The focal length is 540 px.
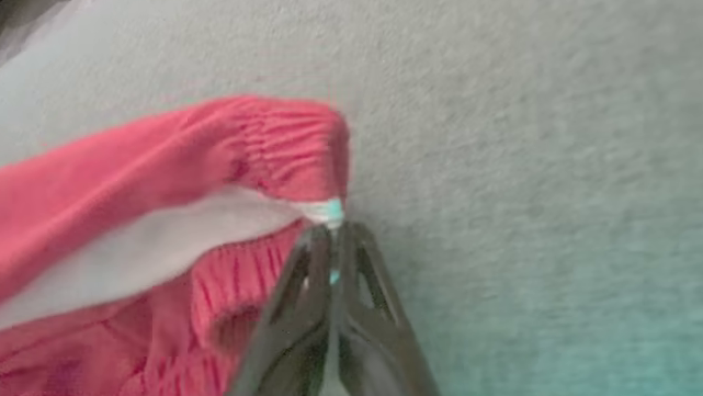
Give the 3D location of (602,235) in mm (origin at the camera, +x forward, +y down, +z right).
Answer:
(105, 7, 48)

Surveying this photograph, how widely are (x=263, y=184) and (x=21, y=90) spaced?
13.76 inches

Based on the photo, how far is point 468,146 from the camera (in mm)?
130

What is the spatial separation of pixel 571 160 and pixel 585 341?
38mm

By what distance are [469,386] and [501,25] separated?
0.302 ft

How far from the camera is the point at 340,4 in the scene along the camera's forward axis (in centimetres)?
19.0

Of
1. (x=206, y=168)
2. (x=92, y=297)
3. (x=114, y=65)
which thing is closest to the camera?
(x=206, y=168)

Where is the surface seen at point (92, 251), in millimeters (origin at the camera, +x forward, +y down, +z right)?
(130, 13, -64)

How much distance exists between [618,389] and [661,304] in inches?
0.66

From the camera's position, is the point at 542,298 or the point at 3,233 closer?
the point at 542,298

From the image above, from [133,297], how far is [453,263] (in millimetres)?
86

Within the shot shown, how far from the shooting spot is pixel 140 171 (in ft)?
0.386

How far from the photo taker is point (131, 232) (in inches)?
4.91

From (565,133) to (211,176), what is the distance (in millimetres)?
77

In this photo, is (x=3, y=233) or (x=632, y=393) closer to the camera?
(x=632, y=393)

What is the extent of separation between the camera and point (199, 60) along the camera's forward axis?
0.229 meters

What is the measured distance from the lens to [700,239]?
0.096 metres

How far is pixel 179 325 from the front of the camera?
0.452 ft

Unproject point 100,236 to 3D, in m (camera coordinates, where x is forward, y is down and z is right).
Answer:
(0.127, 0.009, -0.061)

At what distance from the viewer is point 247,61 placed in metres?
0.205

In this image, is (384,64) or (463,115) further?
(384,64)

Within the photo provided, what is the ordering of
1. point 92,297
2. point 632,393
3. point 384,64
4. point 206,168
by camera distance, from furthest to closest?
1. point 384,64
2. point 92,297
3. point 206,168
4. point 632,393

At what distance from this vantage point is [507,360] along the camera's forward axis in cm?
10.4
